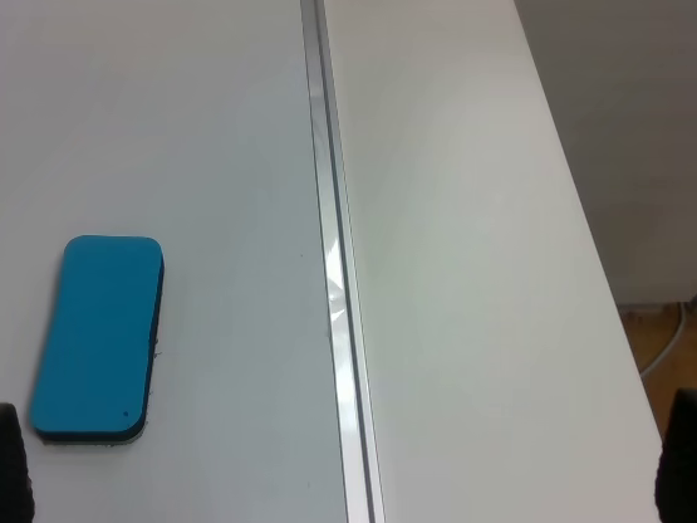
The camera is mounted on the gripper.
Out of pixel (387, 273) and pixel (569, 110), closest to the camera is pixel (387, 273).
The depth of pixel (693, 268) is 135.0 centimetres.
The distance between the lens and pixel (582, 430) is 40.4 centimetres.
